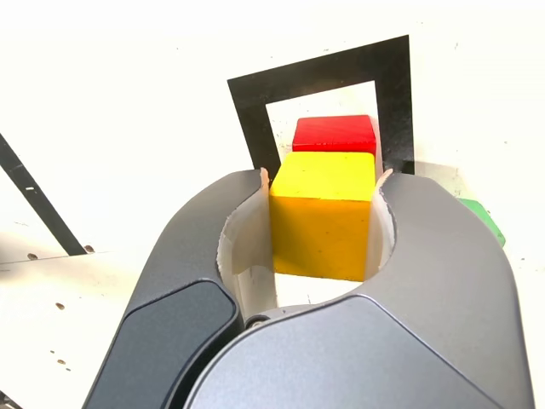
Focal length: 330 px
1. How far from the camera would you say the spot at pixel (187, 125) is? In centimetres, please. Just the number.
20.8
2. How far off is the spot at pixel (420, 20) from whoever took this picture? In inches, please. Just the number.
6.3
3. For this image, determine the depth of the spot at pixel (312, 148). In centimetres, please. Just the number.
15.9
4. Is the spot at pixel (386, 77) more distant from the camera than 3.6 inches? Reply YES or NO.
YES
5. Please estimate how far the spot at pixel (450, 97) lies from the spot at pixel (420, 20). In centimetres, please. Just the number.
4.3
